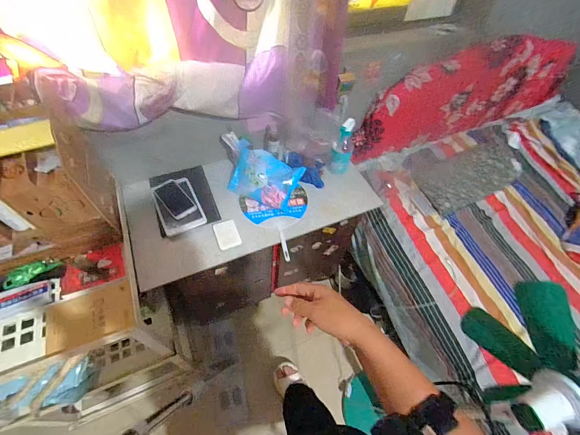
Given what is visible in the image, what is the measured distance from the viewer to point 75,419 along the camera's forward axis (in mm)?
1145

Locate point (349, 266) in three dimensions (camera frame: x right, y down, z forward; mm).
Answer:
(290, 239, 1425)

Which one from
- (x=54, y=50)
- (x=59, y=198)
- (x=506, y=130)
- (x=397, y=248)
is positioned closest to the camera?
(x=59, y=198)

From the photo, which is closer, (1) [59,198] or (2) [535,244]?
(1) [59,198]

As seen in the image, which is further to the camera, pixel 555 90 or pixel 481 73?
pixel 555 90

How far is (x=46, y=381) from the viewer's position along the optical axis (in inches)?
33.97

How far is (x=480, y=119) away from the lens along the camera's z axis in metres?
1.439

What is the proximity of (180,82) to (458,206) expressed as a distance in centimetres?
122.1

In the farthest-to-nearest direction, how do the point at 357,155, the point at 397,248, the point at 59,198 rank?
1. the point at 357,155
2. the point at 397,248
3. the point at 59,198

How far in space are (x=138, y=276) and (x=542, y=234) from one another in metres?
1.583

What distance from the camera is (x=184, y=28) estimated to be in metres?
0.759

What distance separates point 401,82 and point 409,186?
428mm

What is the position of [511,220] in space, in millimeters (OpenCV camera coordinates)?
(986, 13, 1290)

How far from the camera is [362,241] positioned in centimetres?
124.1

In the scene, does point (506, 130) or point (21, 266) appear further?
point (506, 130)

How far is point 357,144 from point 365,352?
1052 mm

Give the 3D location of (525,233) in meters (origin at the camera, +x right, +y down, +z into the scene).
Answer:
(1.037, 0.069, 1.271)

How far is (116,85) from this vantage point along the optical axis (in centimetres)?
76.1

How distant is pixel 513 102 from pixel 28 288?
209.2 cm

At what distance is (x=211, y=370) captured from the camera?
4.157ft

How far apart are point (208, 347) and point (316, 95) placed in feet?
3.799

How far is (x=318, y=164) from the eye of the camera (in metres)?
1.071

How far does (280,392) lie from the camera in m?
1.177
